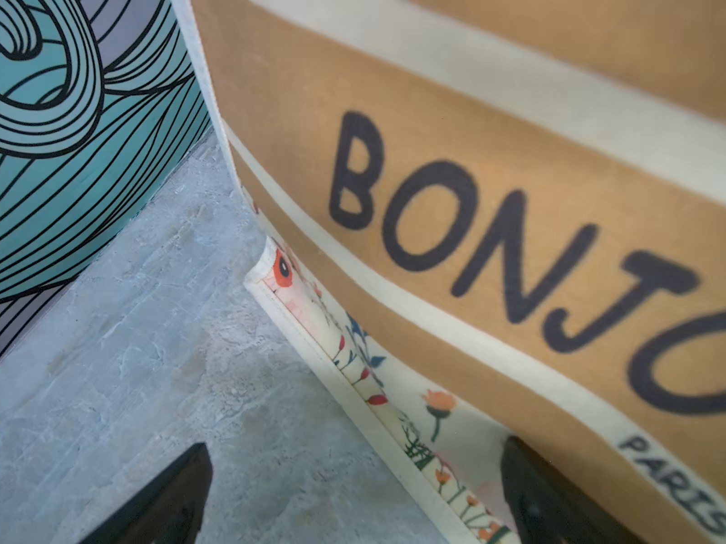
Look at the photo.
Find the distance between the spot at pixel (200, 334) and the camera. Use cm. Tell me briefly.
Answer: About 18.8 centimetres from the camera.
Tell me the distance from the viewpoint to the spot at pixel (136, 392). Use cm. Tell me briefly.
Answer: Approximately 16.7 centimetres.
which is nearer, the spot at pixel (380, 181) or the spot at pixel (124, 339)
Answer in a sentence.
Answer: The spot at pixel (380, 181) is in front.
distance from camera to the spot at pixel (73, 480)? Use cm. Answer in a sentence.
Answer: The depth is 14.3 centimetres.
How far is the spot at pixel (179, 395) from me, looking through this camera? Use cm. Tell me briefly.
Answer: Roughly 16.8 centimetres from the viewpoint.
